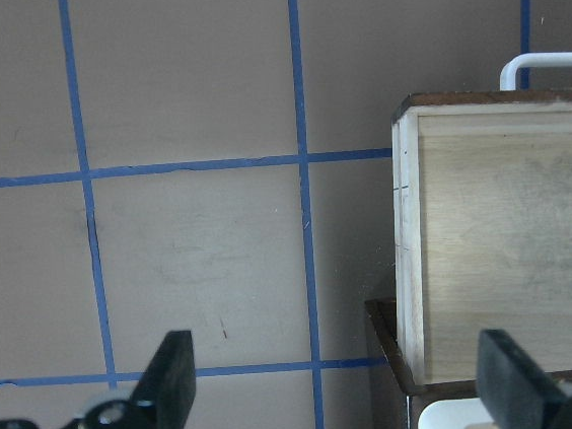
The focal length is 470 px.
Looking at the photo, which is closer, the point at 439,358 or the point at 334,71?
the point at 439,358

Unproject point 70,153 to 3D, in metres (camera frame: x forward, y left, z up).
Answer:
(0.525, 0.235, 0.066)

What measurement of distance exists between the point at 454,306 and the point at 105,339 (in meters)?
0.387

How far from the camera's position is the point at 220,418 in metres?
0.556

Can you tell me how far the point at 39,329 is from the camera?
55.2 cm

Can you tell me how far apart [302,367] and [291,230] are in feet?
0.526

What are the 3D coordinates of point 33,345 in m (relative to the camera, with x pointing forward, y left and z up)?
(0.554, 0.291, -0.151)

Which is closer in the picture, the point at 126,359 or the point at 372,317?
the point at 372,317

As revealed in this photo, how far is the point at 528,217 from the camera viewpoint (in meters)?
0.397

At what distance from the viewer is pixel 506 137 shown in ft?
1.311

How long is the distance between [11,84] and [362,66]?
37.6 centimetres

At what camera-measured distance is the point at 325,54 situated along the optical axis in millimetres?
501

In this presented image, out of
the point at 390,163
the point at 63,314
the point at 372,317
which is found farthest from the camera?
the point at 63,314

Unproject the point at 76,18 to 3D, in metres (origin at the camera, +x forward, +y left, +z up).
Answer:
(0.507, 0.220, 0.206)

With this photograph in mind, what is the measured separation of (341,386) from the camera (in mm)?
546

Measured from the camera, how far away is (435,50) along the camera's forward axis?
1.625 ft

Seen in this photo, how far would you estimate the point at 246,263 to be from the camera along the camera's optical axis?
1.746ft

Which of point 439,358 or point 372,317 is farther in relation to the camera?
point 372,317

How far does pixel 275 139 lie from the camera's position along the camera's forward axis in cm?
51.4

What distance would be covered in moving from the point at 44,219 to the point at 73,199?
0.041 meters

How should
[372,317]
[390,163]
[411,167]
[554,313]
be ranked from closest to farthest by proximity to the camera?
[411,167]
[554,313]
[372,317]
[390,163]

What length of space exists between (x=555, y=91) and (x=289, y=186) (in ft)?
0.890

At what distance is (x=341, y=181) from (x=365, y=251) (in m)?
0.083
